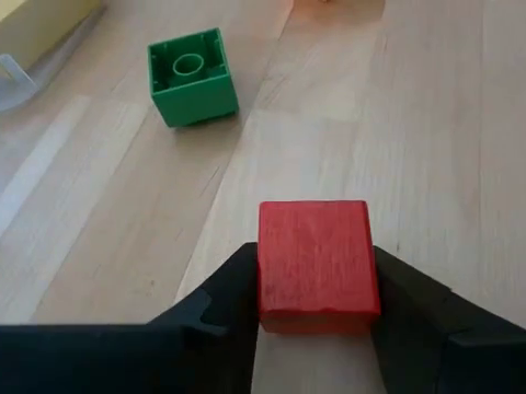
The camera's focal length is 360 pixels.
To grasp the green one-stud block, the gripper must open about 0.032 metres.
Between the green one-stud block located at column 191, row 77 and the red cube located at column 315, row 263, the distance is 0.095 metres.
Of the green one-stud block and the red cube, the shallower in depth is the red cube.
